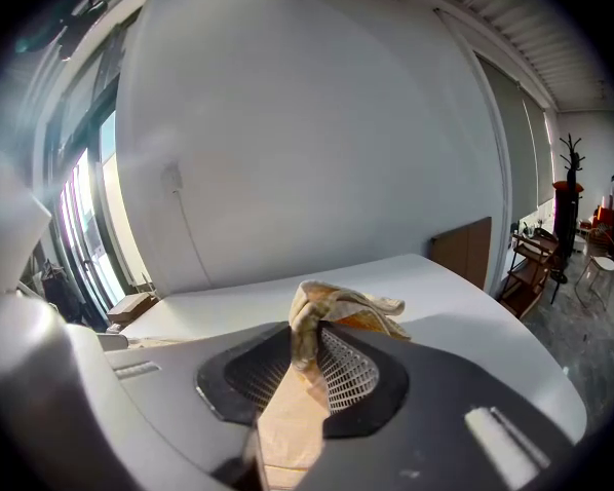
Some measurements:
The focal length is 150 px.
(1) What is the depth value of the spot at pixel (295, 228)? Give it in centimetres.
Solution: 59.7 cm
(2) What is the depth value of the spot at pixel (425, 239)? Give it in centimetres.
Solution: 63.5 cm
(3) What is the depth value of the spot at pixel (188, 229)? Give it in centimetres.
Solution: 58.4 cm
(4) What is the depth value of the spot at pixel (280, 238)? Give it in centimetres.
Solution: 60.6 cm
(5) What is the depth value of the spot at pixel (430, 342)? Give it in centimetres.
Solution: 18.7 cm
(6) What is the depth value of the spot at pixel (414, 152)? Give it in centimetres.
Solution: 52.7 cm
